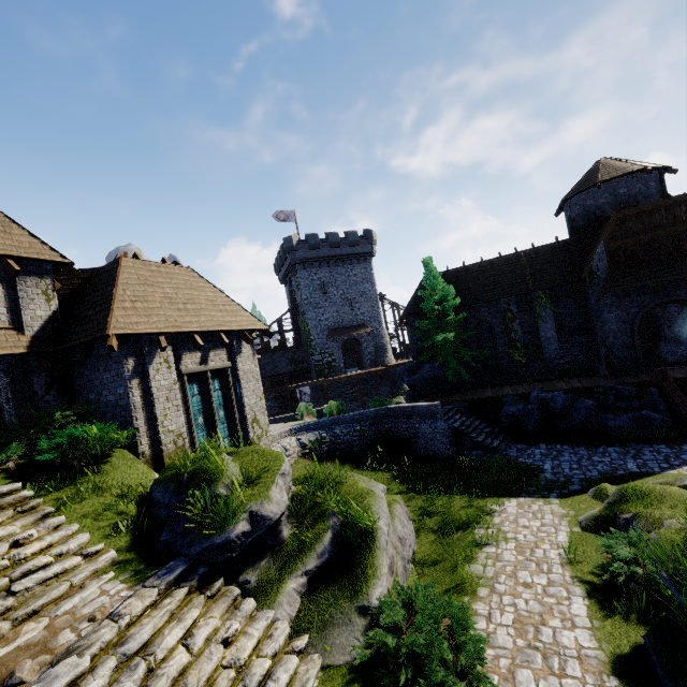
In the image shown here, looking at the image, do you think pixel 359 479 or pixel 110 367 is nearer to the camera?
pixel 359 479

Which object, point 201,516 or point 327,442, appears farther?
point 327,442

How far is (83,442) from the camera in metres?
8.65

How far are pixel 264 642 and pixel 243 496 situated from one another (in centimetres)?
256

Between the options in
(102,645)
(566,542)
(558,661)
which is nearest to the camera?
(102,645)

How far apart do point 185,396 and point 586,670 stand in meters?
12.0

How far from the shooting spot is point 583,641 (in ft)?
19.7

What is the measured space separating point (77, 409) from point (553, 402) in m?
20.0

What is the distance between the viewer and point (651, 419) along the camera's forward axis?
15195mm

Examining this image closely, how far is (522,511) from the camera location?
1104 cm

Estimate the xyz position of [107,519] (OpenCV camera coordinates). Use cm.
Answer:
(-543, 405, 792)

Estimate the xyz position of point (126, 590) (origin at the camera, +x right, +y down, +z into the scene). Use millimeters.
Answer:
(-3906, 4446, 6172)

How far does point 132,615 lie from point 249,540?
212 cm

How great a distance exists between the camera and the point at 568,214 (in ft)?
80.2

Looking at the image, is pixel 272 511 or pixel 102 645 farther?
pixel 272 511

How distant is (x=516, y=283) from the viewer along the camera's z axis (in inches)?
952

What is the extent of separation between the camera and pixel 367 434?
19219mm

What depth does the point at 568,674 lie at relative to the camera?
543 centimetres

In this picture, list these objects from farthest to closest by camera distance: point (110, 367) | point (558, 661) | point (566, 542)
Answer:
point (110, 367), point (566, 542), point (558, 661)

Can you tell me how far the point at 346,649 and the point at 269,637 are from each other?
1.34m

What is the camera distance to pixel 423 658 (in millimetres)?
5609

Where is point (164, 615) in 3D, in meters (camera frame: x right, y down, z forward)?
(-2.95, 4.48, 5.66)

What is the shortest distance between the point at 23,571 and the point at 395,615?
259 inches
